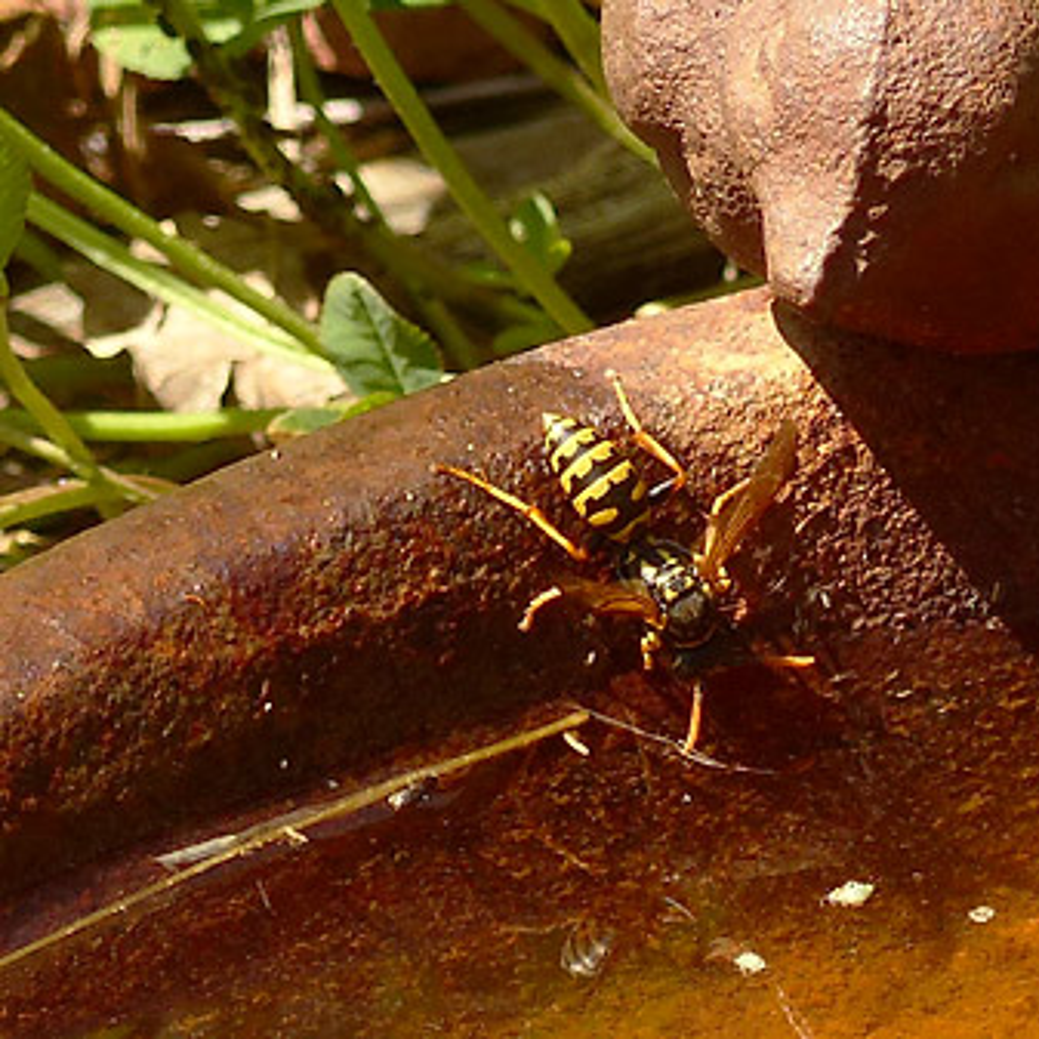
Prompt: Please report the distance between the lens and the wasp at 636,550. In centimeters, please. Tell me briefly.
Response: Around 16 cm.

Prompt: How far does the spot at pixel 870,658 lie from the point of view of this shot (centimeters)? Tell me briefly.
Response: 16 cm or so.

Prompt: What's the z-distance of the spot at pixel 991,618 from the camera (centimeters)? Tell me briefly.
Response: Somewhere near 16 cm.

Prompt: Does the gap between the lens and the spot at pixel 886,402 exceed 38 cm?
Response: no

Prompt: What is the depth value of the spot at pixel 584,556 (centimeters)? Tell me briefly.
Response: Around 16 cm.

